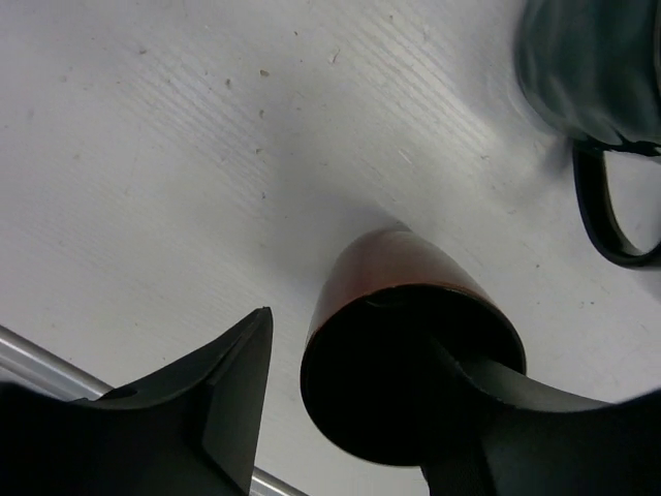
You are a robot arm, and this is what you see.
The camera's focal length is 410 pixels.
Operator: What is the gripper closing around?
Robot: a brown cup
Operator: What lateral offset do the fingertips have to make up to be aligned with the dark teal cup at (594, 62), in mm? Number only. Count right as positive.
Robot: 72
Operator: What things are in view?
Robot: brown cup, dark teal mug, white surface, metal bar, black gripper fingers
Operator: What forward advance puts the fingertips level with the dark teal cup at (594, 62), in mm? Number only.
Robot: 29
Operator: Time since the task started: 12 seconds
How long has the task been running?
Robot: 12 seconds
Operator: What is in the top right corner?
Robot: It is a dark teal mug with a handle.
